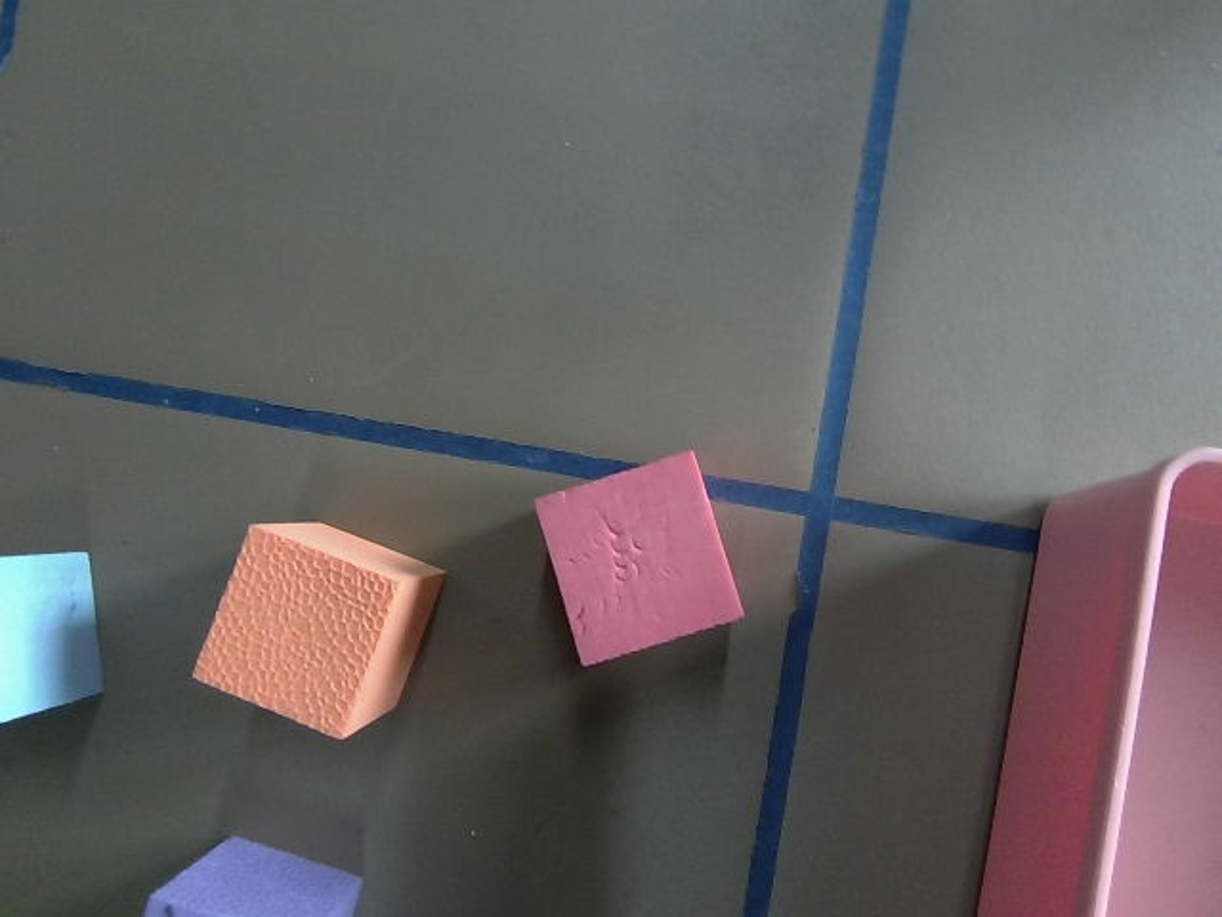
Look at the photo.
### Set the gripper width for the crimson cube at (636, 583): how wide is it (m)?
0.059 m.

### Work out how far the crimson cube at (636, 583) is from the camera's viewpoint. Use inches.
12.2 in.

